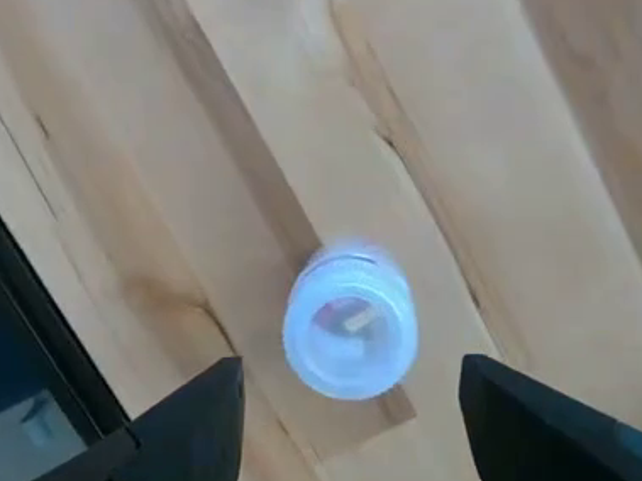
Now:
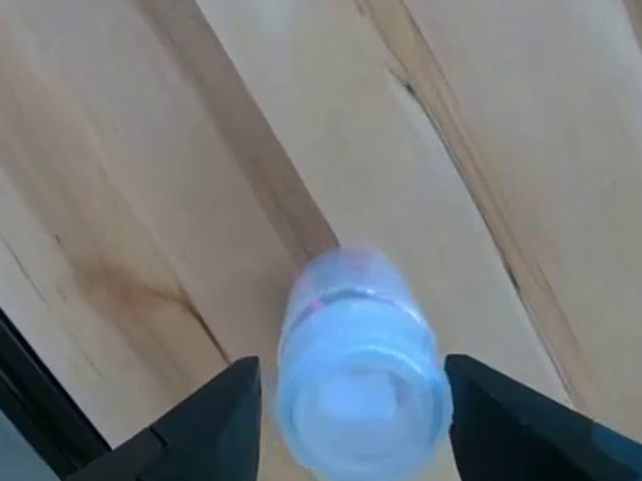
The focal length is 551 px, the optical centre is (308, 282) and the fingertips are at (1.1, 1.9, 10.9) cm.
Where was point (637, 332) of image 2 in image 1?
[580, 349]
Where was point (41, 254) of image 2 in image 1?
[95, 268]
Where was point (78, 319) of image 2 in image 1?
[121, 322]
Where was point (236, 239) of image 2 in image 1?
[247, 254]
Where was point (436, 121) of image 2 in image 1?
[411, 169]
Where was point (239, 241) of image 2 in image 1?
[249, 255]
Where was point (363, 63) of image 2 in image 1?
[354, 123]
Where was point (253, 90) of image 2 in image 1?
[266, 138]
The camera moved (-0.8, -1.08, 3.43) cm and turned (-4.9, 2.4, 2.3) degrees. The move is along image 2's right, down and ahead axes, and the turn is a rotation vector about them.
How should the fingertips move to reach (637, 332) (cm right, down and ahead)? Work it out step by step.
Match in image 1: (580, 349)
Lens distortion: small
Corrected for the turn = (580, 349) rotated by (4.9, -2.4, -2.3) degrees = (552, 291)
Parallax in x = 552 - 637 = -85 px
Pixels from centre = 552 - 308 = 244 px
Depth = (focal length * move right - pixels from centre * move ahead) / parallax = (551 * (-0.8) - 244 * 3.43) / (-85) = (-440.8 - 836.92) / (-85) = -1277.72 / (-85) = 15.0 cm
Right of the camera = (x - centre x) * depth / focal length = (637 - 308) * 15.0 / 551 = 9.0 cm
Down from the camera = (y - centre y) * depth / focal length = (332 - 282) * 15.0 / 551 = 1.4 cm
From the fingertips = (right, down, depth) - fingertips = (9.0, 1.4, 15.0) - (1.1, 1.9, 10.9) = (7.9, -0.5, 4.1) cm
Would closing now pinch that exact spot? no
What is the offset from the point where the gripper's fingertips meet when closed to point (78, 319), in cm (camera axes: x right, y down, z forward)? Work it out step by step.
Match in image 1: (121, 322)
Lens distortion: small
Corrected for the turn = (121, 322) rotated by (4.9, -2.4, -2.3) degrees = (96, 283)
Parallax in y = 283 - 319 = -36 px
Pixels from centre = 283 - 282 = 1 px
Depth = (focal length * move down - pixels from centre * move ahead) / parallax = (551 * (-1.08) - 1 * 3.43) / (-36) = (-595.08 - 3.43) / (-36) = -598.51 / (-36) = 16.6 cm
Right of the camera = (x - centre x) * depth / focal length = (78 - 308) * 16.6 / 551 = -6.9 cm
Down from the camera = (y - centre y) * depth / focal length = (319 - 282) * 16.6 / 551 = 1.1 cm
From the fingertips = (right, down, depth) - fingertips = (-6.9, 1.1, 16.6) - (1.1, 1.9, 10.9) = (-8.0, -0.8, 5.7) cm
Would closing now pinch that exact spot? no
